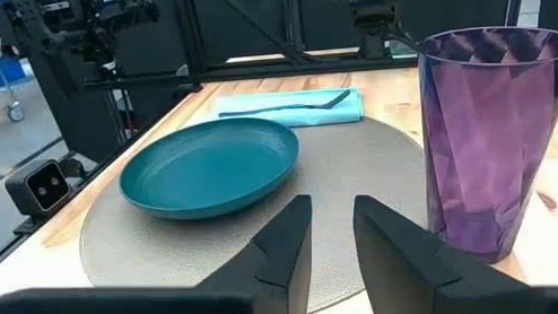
* **closer to camera (the point at (130, 253) vs the point at (342, 162)):** the point at (130, 253)
* **the point at (250, 200) distance from viewpoint:** 344 millimetres
* **the point at (37, 124) range from camera:** 3041 millimetres
* **deeper of the point at (89, 5) and the point at (514, 211):** the point at (89, 5)
